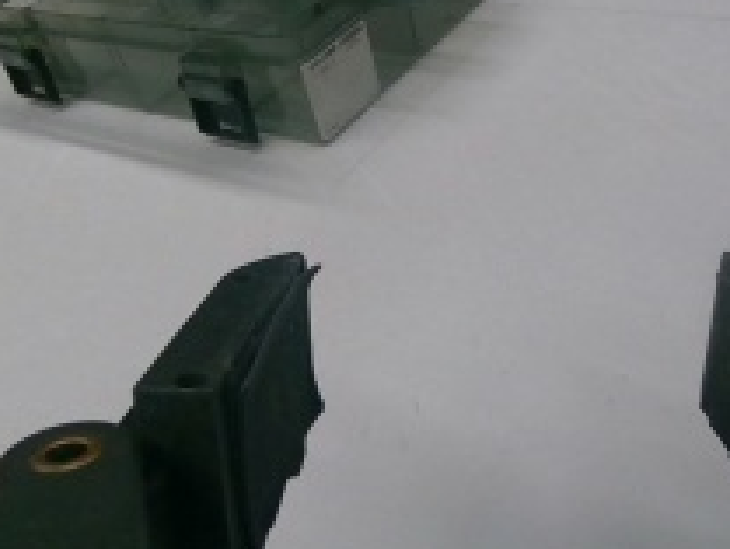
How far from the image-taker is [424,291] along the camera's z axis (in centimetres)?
20.8

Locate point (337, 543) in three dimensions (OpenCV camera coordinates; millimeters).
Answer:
(-5, 56, 159)

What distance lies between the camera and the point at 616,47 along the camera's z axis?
278 mm

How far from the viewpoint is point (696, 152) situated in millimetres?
222

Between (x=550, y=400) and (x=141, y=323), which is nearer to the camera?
(x=550, y=400)

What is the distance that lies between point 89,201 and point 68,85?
87 mm

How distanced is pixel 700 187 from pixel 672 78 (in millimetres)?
61

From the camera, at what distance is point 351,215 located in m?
0.241

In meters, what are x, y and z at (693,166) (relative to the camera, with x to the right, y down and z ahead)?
(0.098, -0.033, 0.219)

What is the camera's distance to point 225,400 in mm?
74

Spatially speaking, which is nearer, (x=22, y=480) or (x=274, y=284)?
(x=22, y=480)

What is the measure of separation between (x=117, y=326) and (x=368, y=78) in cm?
12.3

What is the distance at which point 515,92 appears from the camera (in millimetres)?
271

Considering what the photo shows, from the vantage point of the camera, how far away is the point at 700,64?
0.840 feet

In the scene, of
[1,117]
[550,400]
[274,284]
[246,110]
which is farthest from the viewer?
[1,117]

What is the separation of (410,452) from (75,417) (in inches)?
3.61

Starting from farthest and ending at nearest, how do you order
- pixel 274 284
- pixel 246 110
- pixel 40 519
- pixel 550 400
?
1. pixel 246 110
2. pixel 550 400
3. pixel 274 284
4. pixel 40 519

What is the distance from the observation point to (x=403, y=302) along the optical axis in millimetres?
207

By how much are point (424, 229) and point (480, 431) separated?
0.248 feet

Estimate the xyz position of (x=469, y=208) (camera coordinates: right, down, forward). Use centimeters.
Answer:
(3.2, -2.0, 22.9)

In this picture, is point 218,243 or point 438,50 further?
point 438,50

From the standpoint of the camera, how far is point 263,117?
0.278m

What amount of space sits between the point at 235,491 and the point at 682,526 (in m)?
0.103
